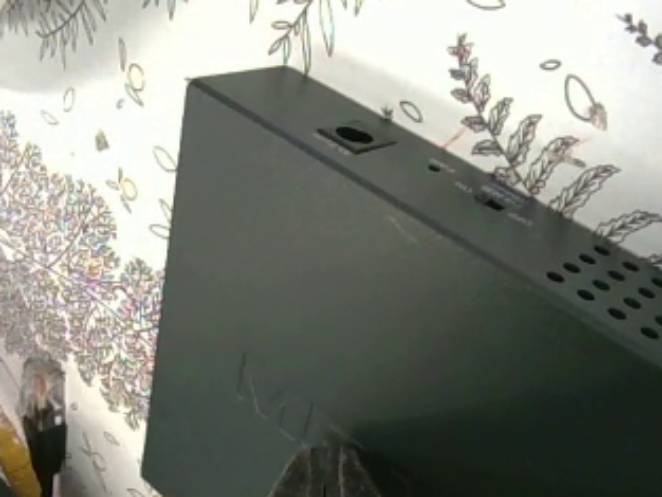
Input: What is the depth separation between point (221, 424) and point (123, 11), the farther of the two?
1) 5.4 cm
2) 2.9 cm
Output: 2
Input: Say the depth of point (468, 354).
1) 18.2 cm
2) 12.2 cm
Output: 2
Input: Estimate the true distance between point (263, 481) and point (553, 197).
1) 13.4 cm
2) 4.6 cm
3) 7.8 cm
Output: 3
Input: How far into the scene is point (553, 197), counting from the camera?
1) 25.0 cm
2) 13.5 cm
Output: 2
